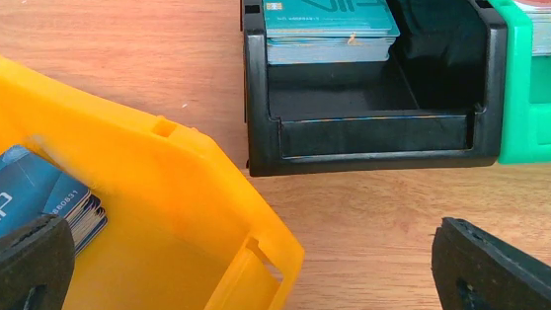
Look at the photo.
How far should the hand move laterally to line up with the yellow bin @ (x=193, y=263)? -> 28 millimeters left
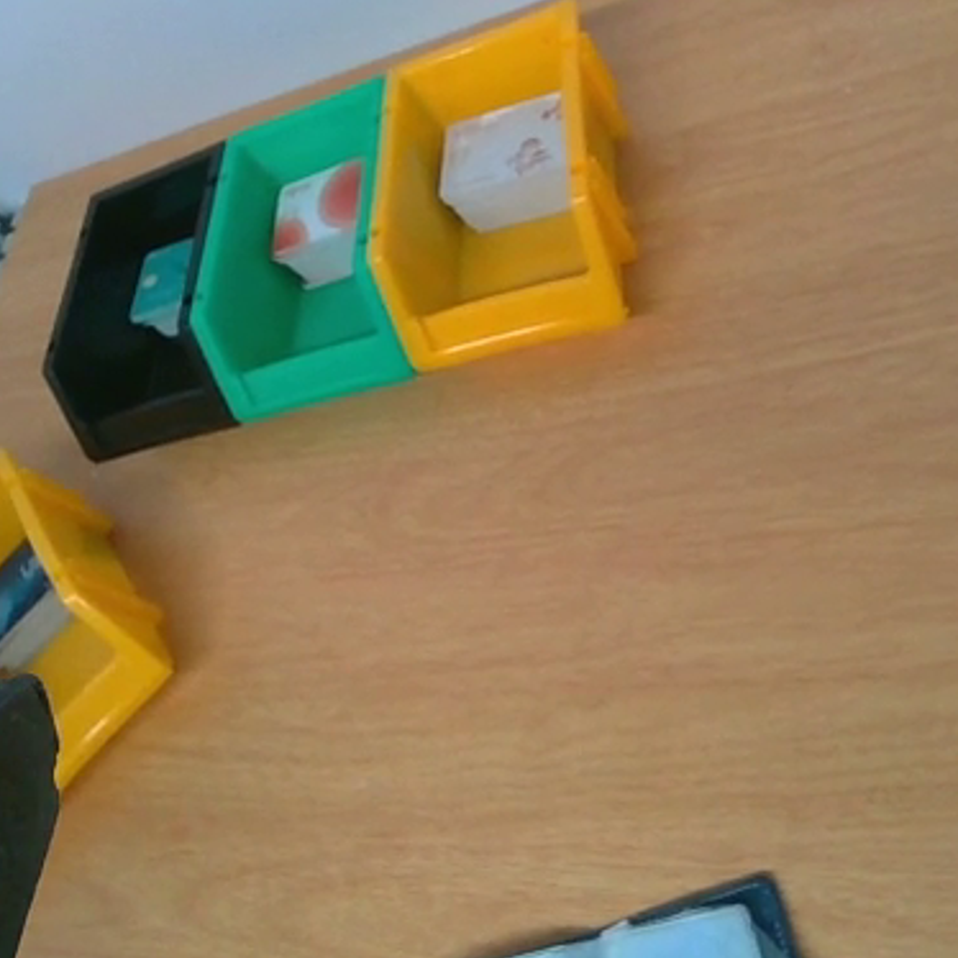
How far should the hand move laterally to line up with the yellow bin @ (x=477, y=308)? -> 19 millimeters left
